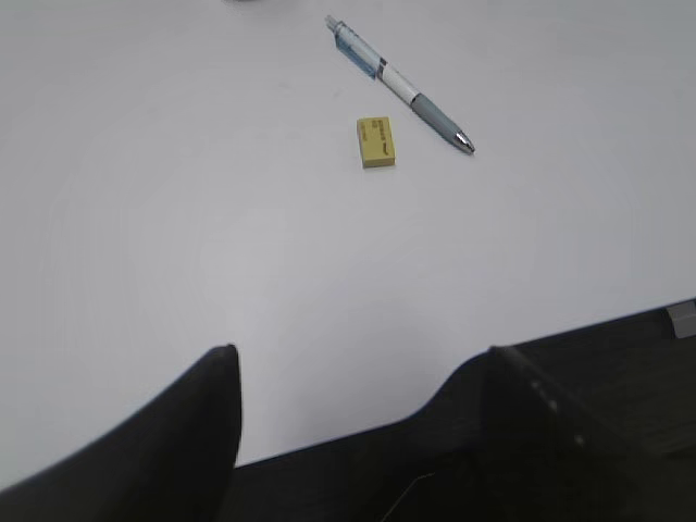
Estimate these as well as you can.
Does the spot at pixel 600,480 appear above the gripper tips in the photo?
No

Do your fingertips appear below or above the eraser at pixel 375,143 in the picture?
Below

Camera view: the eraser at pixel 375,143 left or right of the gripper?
Right

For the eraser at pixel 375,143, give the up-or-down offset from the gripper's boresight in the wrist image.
Up by 0.007 meters

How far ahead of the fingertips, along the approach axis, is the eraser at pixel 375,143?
0.252 meters

